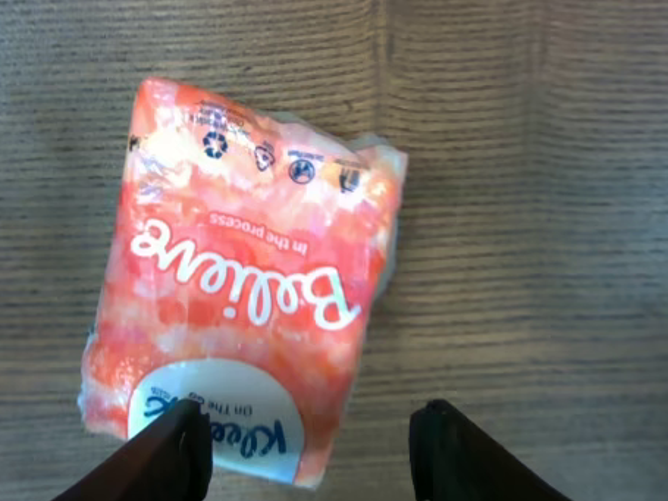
Point (231, 84) sits eleven centimetres from the camera.
Point (552, 140) and point (335, 163) sit about six centimetres from each other.
The picture puts point (273, 59) at a depth of eleven centimetres.
From the viewpoint of this photo, point (516, 147) is twelve centimetres away.
Looking at point (335, 163) and point (52, 171), what sits nearer the lens is point (335, 163).
